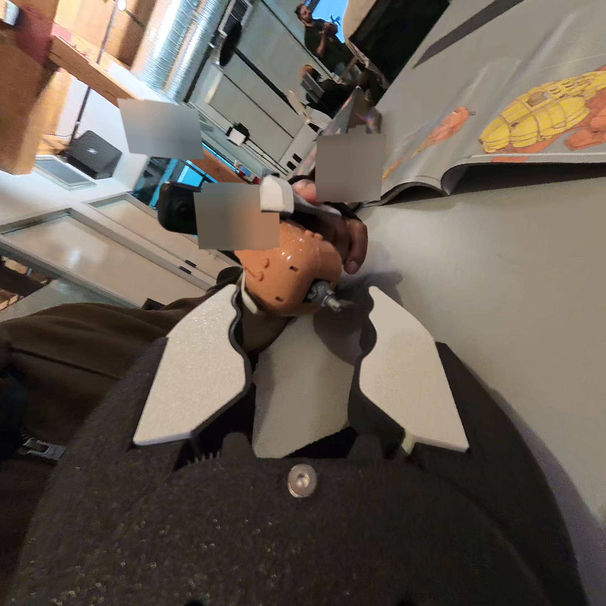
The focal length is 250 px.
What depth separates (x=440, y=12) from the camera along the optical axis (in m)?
1.523

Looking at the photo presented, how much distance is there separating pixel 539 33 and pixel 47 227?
3523 mm

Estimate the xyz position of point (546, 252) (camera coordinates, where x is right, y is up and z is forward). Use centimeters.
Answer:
(13.5, 2.8, 14.1)

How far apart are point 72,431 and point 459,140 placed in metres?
0.456

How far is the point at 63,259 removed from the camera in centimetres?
231.8

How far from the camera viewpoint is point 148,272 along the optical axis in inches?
115.02

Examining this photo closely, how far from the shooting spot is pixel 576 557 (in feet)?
0.278

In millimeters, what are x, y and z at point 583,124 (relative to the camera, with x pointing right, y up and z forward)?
(159, 101, 144)

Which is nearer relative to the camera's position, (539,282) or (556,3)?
(539,282)

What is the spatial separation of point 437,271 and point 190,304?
0.398m

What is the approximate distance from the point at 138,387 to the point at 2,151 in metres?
4.064

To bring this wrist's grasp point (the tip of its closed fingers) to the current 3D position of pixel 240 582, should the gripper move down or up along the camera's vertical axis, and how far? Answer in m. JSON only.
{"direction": "down", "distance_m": 0.050}

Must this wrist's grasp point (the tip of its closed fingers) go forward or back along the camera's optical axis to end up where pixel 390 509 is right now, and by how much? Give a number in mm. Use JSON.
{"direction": "back", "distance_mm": 98}

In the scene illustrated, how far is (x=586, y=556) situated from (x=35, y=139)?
4092mm

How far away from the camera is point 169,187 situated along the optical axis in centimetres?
22.5

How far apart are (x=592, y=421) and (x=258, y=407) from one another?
0.296 m

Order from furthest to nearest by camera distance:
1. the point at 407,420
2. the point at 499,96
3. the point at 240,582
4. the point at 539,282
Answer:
1. the point at 499,96
2. the point at 539,282
3. the point at 407,420
4. the point at 240,582

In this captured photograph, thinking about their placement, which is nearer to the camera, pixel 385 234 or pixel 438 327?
pixel 438 327

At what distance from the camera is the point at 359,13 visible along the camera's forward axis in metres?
1.600

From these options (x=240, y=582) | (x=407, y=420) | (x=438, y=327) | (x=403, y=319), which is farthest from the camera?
(x=438, y=327)

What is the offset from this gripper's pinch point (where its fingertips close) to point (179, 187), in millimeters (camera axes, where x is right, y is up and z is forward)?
(-111, 96, 84)

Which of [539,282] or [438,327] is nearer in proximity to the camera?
[539,282]

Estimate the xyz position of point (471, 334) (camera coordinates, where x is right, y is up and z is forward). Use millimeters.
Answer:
(101, -19, 152)

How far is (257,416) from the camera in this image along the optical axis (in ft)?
1.035

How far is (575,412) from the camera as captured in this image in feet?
0.333

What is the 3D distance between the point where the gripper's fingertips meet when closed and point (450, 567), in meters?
0.118

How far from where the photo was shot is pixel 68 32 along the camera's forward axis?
218.6cm
